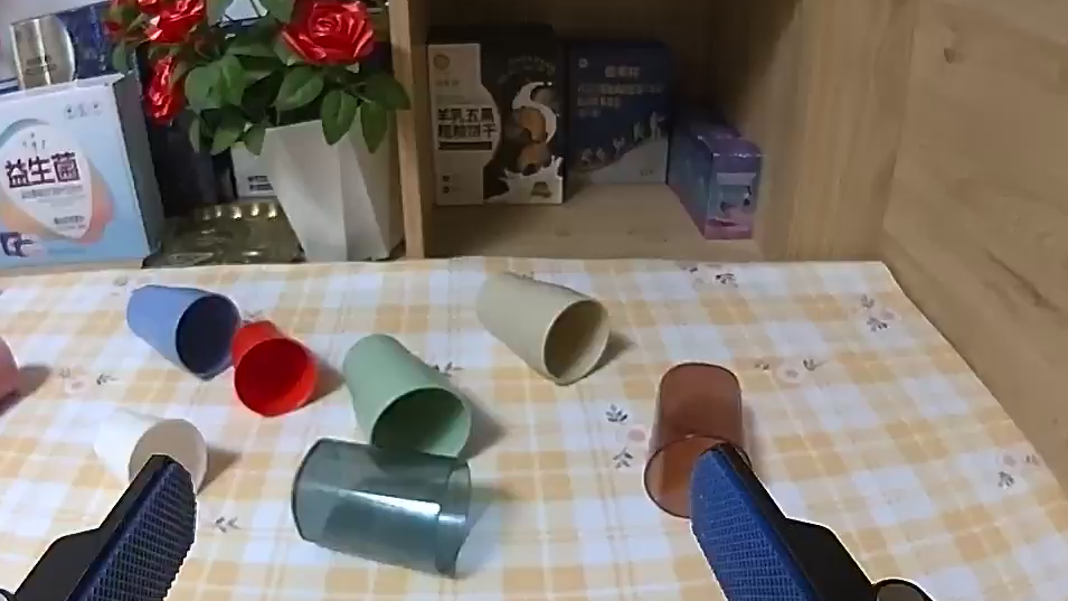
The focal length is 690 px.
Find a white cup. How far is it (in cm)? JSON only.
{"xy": [126, 441], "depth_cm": 41.6}
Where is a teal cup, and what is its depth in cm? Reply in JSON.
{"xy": [381, 376], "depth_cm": 46.4}
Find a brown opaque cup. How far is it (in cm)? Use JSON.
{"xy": [699, 411], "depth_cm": 40.7}
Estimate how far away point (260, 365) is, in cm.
52.3
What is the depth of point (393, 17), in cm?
60.8
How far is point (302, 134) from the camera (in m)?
0.675
